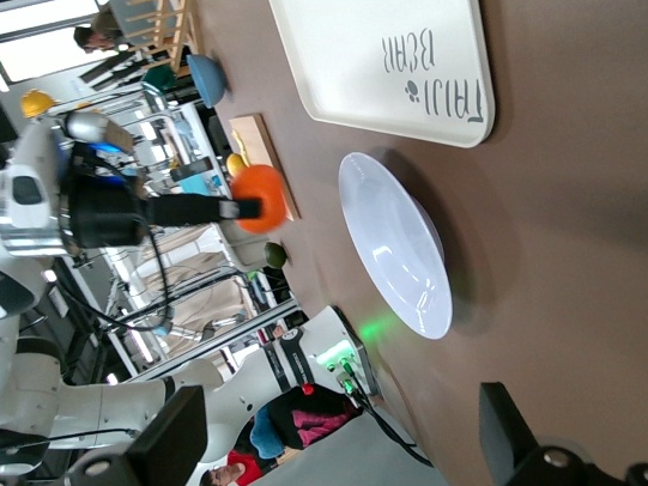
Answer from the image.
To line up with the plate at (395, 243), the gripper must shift right.
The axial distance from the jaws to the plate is 387mm.
